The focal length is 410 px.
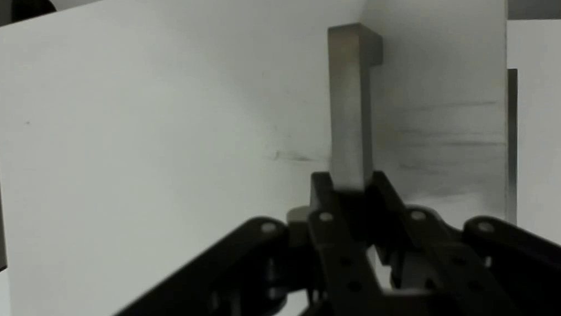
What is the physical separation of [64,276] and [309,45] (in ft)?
0.782

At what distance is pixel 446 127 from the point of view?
0.587 ft

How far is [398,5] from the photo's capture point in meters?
0.179

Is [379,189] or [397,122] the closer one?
[379,189]

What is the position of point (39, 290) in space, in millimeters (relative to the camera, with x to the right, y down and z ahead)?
(-180, 99, 301)

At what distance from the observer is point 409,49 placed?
180 millimetres

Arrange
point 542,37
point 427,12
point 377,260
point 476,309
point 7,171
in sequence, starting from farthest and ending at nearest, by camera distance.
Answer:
point 542,37 → point 7,171 → point 427,12 → point 377,260 → point 476,309

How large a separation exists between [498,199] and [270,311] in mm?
114

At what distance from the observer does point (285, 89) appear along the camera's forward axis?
20.4 centimetres

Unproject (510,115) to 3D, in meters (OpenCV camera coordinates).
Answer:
(0.176, -0.032, 0.314)

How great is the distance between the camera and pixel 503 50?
169 millimetres

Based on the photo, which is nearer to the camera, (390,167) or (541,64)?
(390,167)

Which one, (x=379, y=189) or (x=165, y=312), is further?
(x=379, y=189)

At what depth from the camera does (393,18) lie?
0.181 metres

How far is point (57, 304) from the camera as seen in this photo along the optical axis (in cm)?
29.5

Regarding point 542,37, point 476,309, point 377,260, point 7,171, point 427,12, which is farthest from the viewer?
point 542,37

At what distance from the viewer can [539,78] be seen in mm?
348

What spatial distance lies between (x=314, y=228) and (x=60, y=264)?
9.61 inches

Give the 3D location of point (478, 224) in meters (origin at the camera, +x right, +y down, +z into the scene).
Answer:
(0.059, 0.020, 0.122)

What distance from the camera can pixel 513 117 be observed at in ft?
1.046

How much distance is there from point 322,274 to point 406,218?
0.146ft

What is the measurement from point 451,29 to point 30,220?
303 mm

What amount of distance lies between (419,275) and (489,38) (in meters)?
0.114
